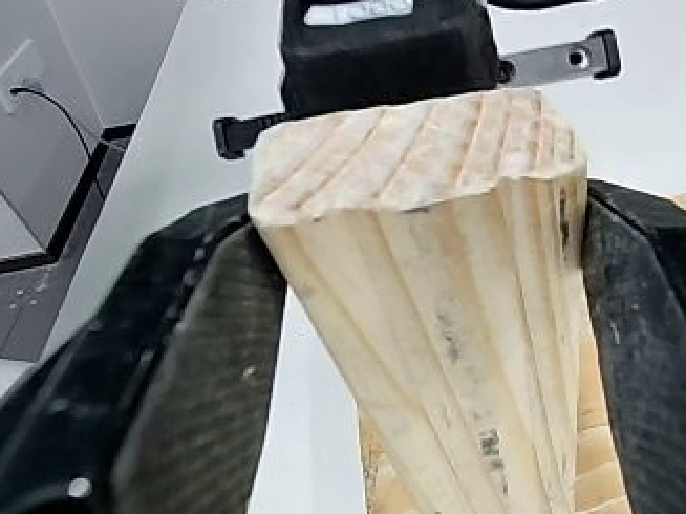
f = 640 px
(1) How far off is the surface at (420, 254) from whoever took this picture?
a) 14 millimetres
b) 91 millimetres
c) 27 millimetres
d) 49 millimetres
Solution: b
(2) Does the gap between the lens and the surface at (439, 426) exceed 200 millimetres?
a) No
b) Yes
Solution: a
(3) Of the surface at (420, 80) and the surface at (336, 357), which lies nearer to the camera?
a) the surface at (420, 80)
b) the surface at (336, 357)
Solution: b
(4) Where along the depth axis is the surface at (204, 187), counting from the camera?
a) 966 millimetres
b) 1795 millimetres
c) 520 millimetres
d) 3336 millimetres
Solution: c
